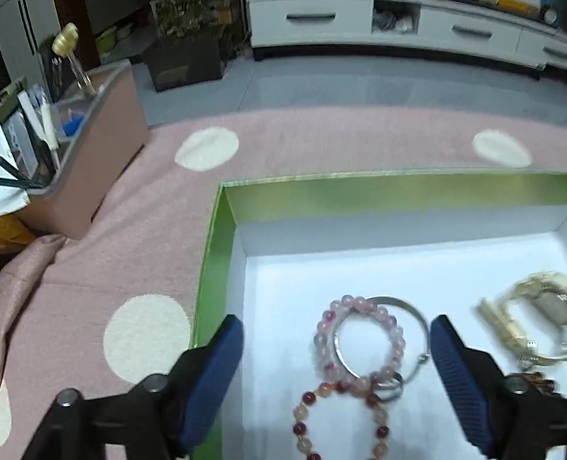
Prompt: Locate a cream watch and estimate the distance from the camera (inches).
Response: (543, 317), 6.8 inches

Prompt: What is the depth value of the spot at (411, 240)? I need it in inches. Number only.
Response: 8.7

Prompt: Check whether the camera can see a pink bin.
Response: Yes.

Prompt: Estimate the camera's range to the spot at (309, 93). I need it in inches. Number only.
Response: 50.8

Prompt: Where in the image do you see a green box, and how far from the camera (in inches)?
Response: (388, 184), 7.2 inches

